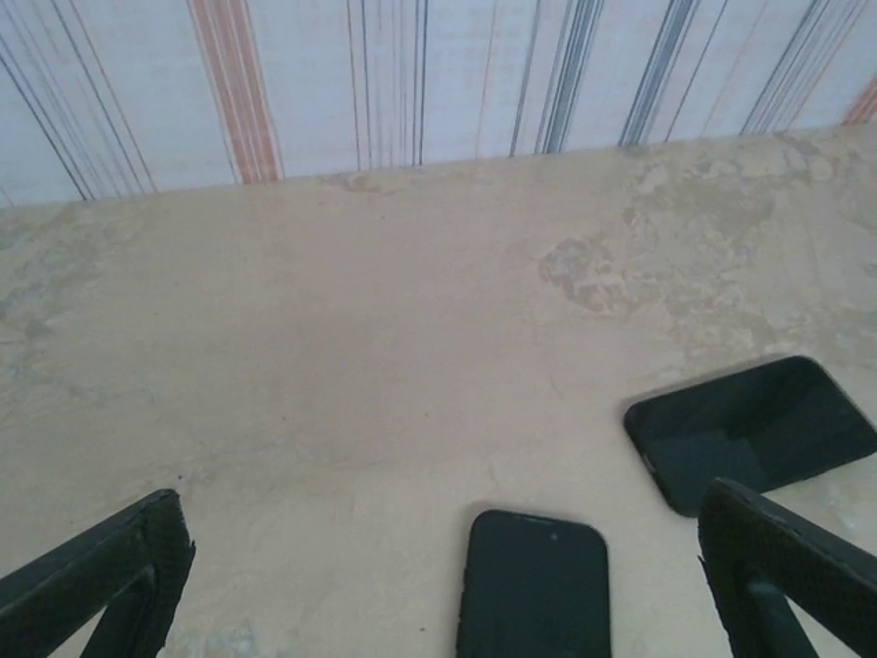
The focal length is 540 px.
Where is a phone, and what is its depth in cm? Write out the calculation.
Position in the image: (537, 569)
Edges: (465, 583), (607, 583)
Size in the image = 607 - 465 = 142 px
True size ~ 7.6 cm
Distance from the camera = focal length * true size / size in the image = 540 * 7.6 / 142 = 28.9 cm
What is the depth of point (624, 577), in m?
0.28
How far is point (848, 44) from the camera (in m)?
0.49
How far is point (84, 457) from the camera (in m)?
0.31
